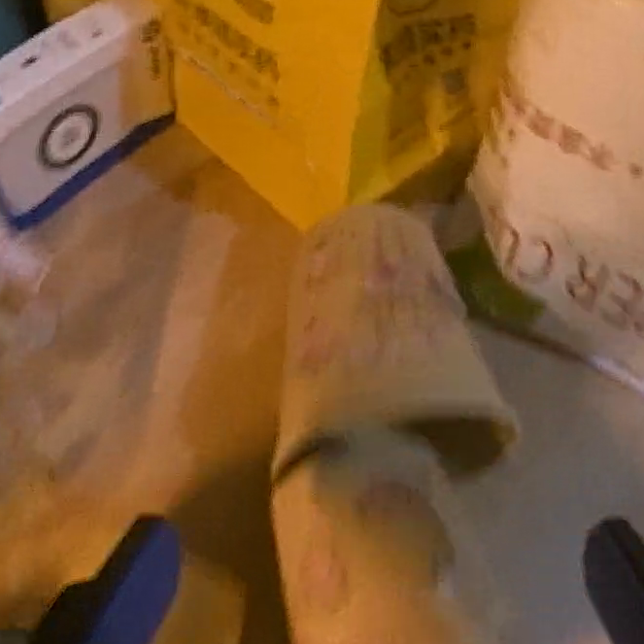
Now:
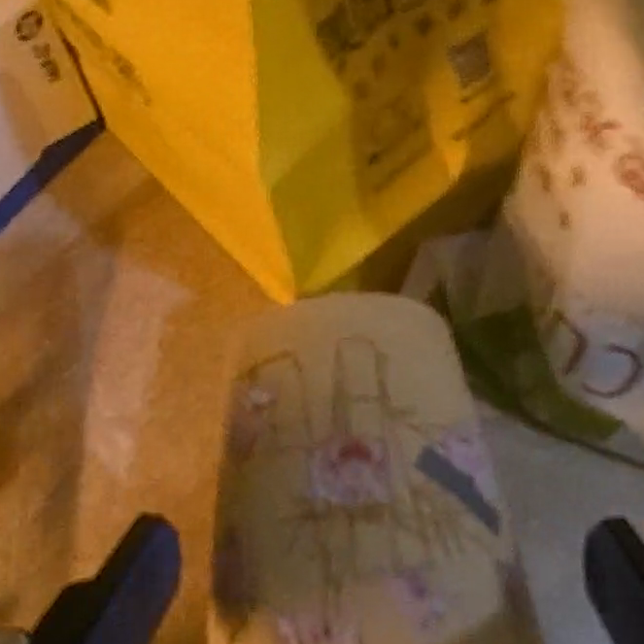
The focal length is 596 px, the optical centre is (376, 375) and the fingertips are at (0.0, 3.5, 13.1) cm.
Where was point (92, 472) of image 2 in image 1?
[169, 346]
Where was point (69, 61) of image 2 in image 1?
[167, 64]
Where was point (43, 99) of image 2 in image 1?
[144, 88]
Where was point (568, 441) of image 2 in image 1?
[506, 337]
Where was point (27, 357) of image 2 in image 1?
[116, 267]
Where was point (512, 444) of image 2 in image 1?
[467, 336]
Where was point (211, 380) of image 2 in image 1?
[262, 285]
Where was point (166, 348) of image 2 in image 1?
[231, 263]
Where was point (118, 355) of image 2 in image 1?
[193, 267]
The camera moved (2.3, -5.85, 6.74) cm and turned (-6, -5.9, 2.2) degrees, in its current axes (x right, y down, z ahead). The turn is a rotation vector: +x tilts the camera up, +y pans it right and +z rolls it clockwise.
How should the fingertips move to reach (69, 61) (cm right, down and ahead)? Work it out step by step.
Match in image 1: (167, 64)
Lens distortion: too large to triangulate
Depth ~ 15.2 cm
Right of the camera ~ -9.8 cm
Down from the camera ~ -10.0 cm
Offset = (right, down, depth) - fingertips = (-9.8, -10.0, 15.2) - (0.0, 3.5, 13.1) = (-9.8, -13.5, 2.1) cm
Between the fingers? no
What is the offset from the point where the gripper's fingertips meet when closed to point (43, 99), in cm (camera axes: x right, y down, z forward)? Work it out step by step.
Match in image 1: (144, 88)
Lens distortion: too large to triangulate
Depth ~ 15.4 cm
Right of the camera ~ -10.7 cm
Down from the camera ~ -8.8 cm
Offset = (right, down, depth) - fingertips = (-10.7, -8.8, 15.4) - (0.0, 3.5, 13.1) = (-10.7, -12.3, 2.3) cm
Between the fingers? no
